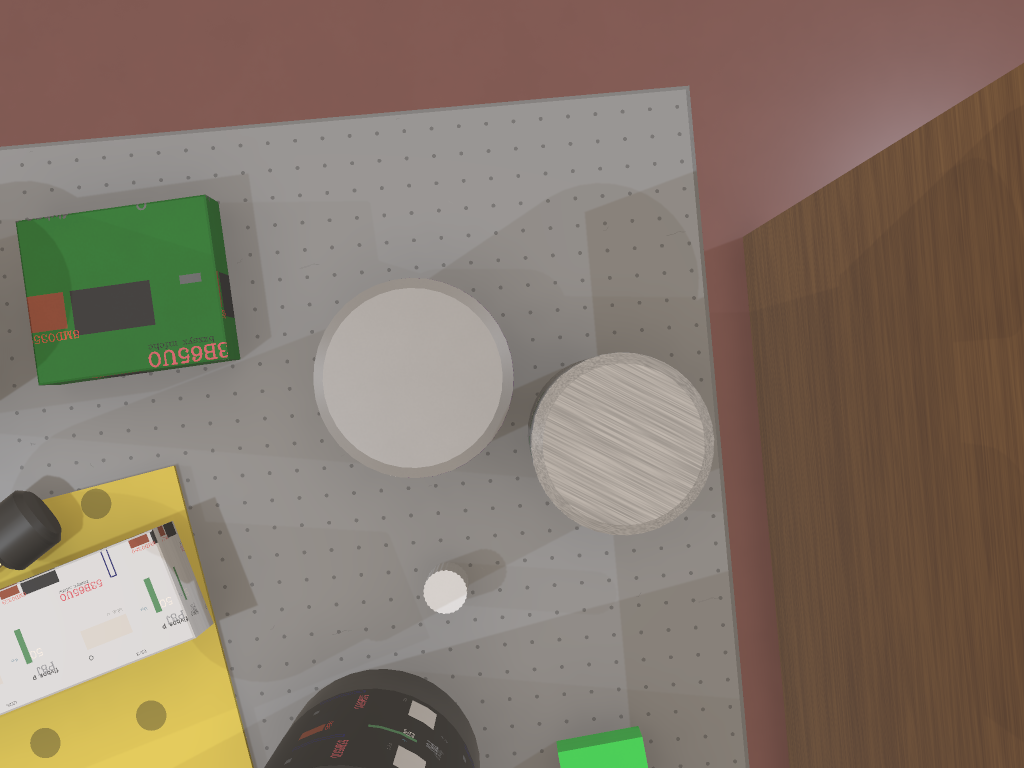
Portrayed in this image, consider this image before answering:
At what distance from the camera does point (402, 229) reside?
621 millimetres

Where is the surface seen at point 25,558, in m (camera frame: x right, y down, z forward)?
(-0.208, 0.075, 0.596)

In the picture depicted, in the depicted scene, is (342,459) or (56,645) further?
(342,459)

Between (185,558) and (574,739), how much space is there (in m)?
0.19

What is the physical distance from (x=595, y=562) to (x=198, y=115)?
105.3 cm

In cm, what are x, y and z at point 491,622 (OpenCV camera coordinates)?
(-0.9, 10.6, 62.1)

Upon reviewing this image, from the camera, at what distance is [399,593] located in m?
0.62

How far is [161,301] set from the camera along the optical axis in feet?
1.94

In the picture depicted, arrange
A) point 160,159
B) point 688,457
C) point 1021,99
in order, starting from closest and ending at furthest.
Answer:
point 688,457, point 160,159, point 1021,99

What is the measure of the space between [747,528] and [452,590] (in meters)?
0.98

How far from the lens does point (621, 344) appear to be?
0.62m

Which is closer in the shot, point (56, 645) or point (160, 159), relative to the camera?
point (56, 645)

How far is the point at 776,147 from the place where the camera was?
1529 mm

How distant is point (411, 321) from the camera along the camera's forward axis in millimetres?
511

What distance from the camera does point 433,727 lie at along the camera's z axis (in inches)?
21.79

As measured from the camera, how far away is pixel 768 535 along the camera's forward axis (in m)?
1.53

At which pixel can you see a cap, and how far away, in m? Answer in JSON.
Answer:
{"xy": [446, 588], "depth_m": 0.595}

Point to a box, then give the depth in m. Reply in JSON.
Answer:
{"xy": [127, 290], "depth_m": 0.593}

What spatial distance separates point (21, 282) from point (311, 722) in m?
0.24
